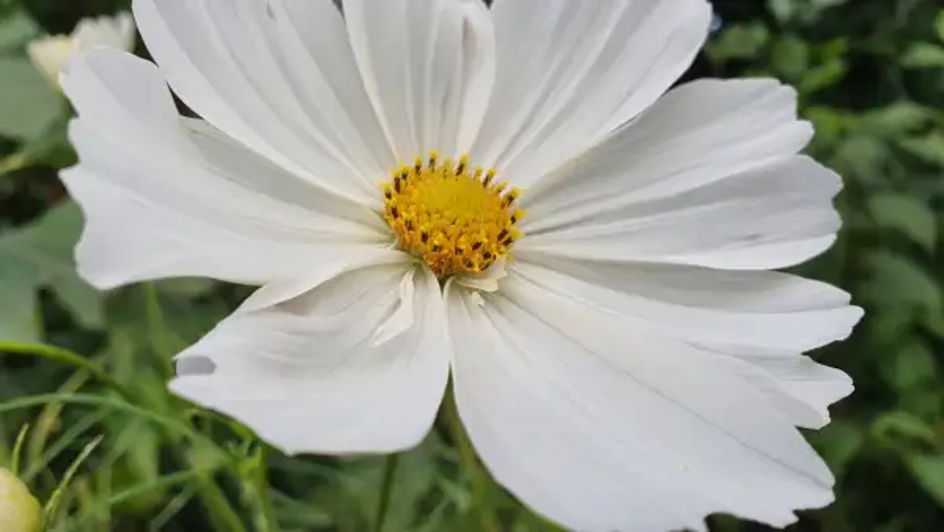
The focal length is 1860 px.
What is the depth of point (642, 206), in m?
0.196
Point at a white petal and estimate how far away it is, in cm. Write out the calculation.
Pixel: (708, 302)
Opposite edges: (510, 268), (853, 325)
Size in pixels = √((853 − 510)² + (325 − 268)²) = 348 px
Actual size ≈ 3.5 cm
Distance = focal length × actual size ÷ size in pixels = 1860 × 3.5 ÷ 348 = 18.7 cm
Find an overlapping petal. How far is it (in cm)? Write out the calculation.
Pixel: (189, 191)
Opposite edges: (73, 131), (375, 247)
Size in pixels = √((375 − 73)² + (247 − 131)²) = 324 px
Actual size ≈ 2.9 cm
Distance = focal length × actual size ÷ size in pixels = 1860 × 2.9 ÷ 324 = 16.6 cm
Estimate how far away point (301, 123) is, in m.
0.183
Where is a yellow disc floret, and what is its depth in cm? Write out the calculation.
Pixel: (452, 214)
Opposite edges: (383, 188), (516, 238)
Size in pixels = √((516 − 383)² + (238 − 188)²) = 142 px
Actual size ≈ 1.5 cm
Distance = focal length × actual size ÷ size in pixels = 1860 × 1.5 ÷ 142 = 19.6 cm
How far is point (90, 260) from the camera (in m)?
0.153
